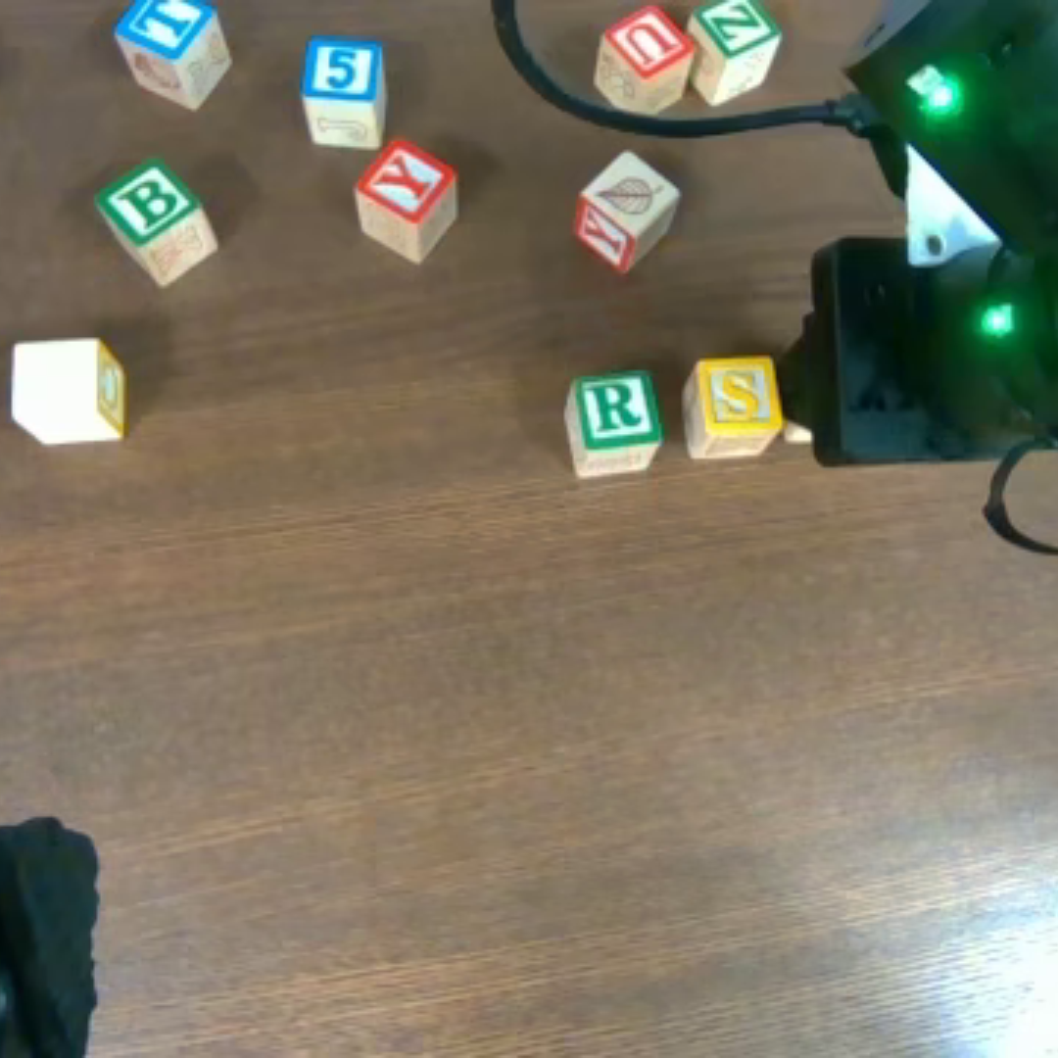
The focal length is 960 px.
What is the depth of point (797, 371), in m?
0.344
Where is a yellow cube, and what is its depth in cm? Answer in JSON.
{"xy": [730, 395], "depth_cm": 36.5}
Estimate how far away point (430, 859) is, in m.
0.339
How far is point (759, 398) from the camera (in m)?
0.366
